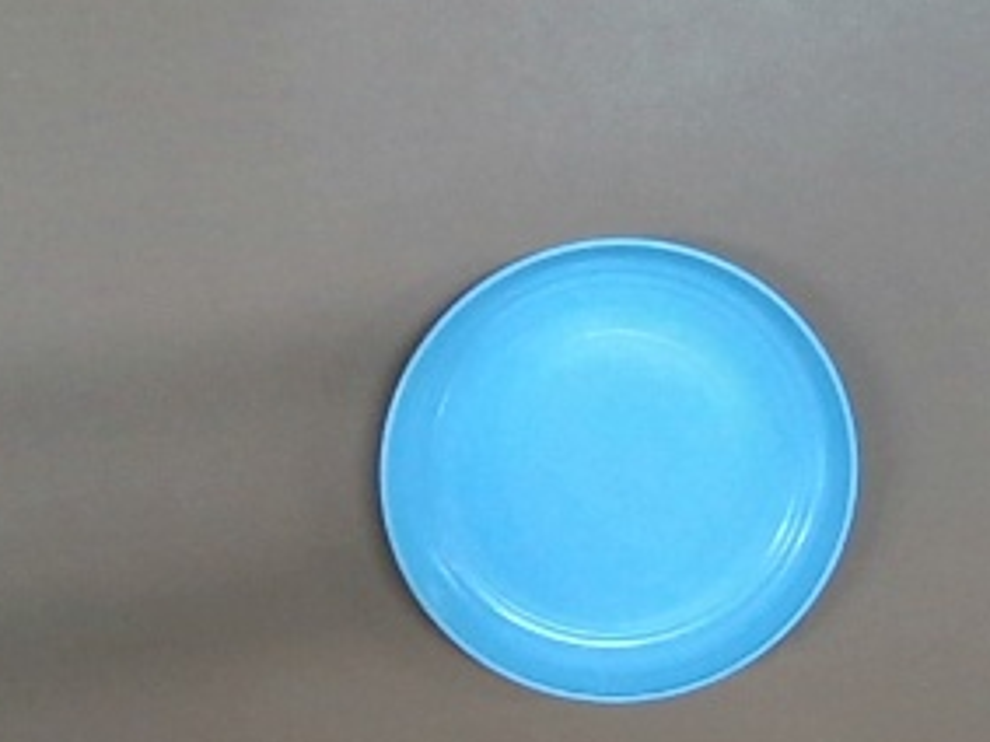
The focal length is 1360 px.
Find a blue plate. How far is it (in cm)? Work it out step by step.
Pixel: (620, 432)
Edge pixels: (383, 470), (855, 470)
Apparent size = 855 - 383 = 472 px
Actual size ~ 19.6 cm
Distance = focal length * actual size / apparent size = 1360 * 19.6 / 472 = 56.5 cm
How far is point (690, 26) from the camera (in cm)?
54.4
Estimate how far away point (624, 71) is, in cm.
54.8
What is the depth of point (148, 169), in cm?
55.7
